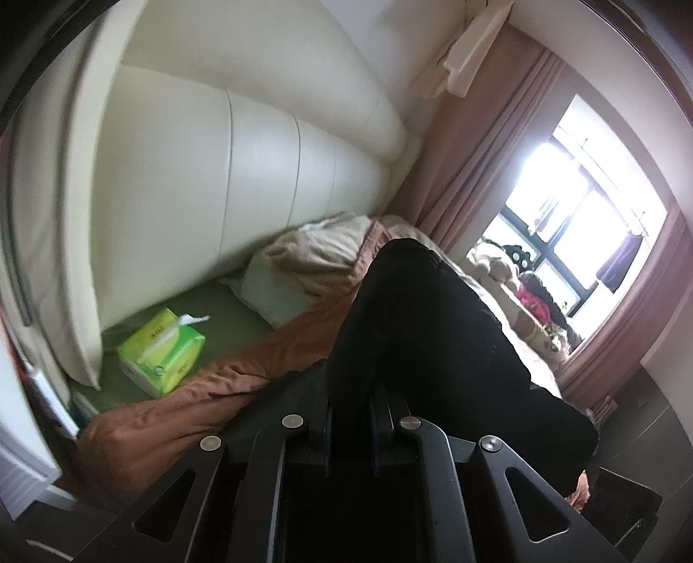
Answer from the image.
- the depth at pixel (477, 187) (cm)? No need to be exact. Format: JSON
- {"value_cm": 133}
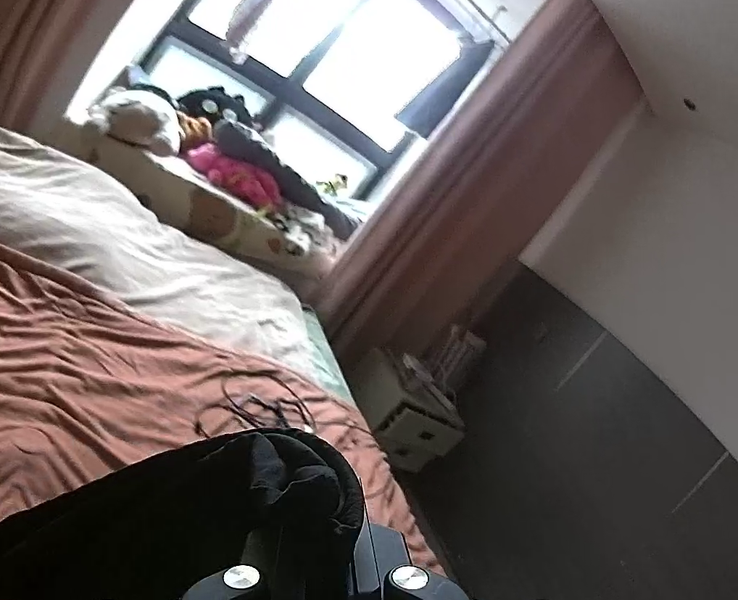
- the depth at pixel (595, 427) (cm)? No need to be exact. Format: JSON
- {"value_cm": 145}
